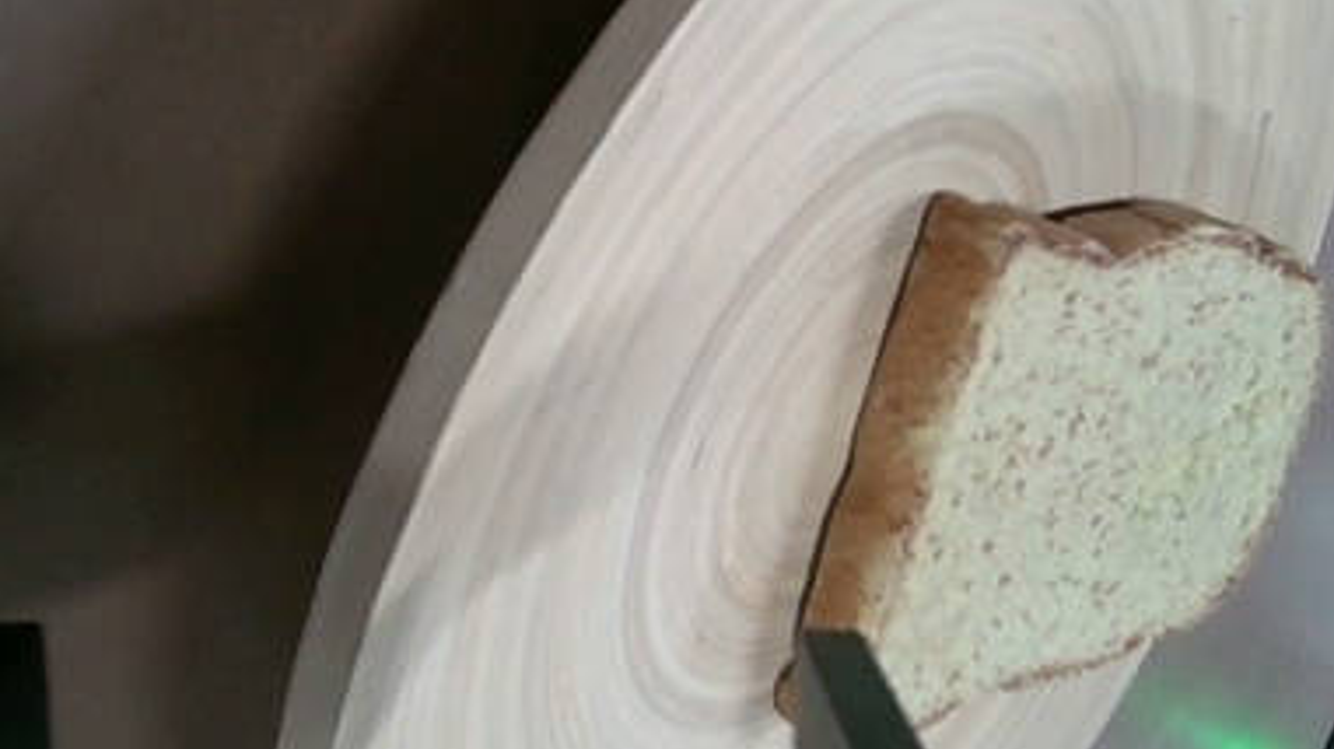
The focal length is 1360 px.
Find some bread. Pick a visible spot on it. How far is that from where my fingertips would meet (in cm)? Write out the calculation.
Where the fingertips would meet: at (419, 717), depth ≈ 16.4 cm
Bread: at (1097, 379), depth ≈ 28.3 cm
Forward = object depth − fingertip depth = 28.3 − 16.4 = 11.9 cm
Right of the fingertips ≈ 13.4 cm
Down from the fingertips ≈ -2.5 cm
Total distance = √(forward² + right² + down²) = √(11.9² + 13.4² + (-2.5)²) = 18.1 cm
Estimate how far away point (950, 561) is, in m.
0.275
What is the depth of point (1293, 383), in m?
0.327
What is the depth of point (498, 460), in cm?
16.4
